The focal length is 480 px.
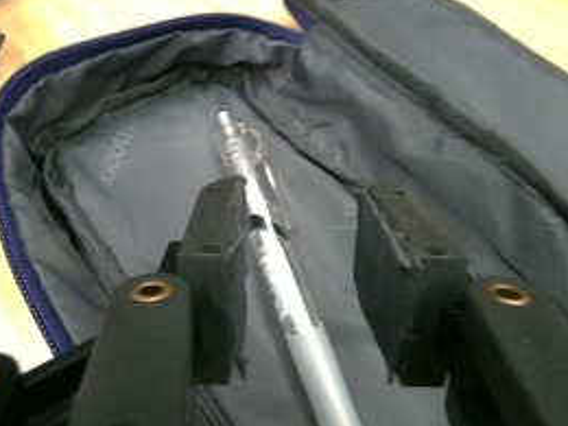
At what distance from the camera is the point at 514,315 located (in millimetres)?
66

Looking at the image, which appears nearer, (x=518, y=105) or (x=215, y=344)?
(x=215, y=344)

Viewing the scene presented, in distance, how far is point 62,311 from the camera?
0.122m

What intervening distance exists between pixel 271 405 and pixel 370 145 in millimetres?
97

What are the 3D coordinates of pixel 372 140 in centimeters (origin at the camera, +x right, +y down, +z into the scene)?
(3.2, -2.7, 17.6)

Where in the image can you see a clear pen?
(282, 256)

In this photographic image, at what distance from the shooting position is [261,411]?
13.6 cm

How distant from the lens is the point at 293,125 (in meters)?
0.191

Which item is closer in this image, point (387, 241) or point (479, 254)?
point (387, 241)

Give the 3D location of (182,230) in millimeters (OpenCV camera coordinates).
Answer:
(-35, 6, 164)

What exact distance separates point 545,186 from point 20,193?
0.155 m

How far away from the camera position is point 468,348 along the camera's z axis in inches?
2.79

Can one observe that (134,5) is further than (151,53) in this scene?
Yes

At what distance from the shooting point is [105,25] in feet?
0.762

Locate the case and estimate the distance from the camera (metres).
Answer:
(501, 149), 0.148 metres

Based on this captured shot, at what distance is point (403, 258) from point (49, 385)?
0.055 meters

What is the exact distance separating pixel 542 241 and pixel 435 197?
0.035 meters

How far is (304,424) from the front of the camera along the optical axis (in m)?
0.134

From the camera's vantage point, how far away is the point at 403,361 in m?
0.079
